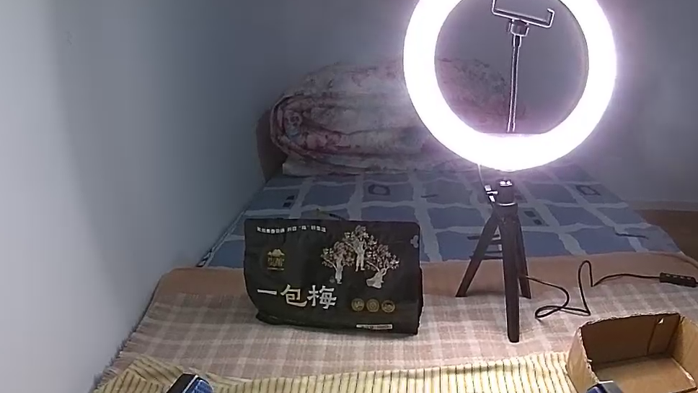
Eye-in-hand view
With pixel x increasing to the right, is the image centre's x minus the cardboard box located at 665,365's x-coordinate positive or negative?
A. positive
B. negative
B.
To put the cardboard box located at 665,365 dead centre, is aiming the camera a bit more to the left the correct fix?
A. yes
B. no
B.
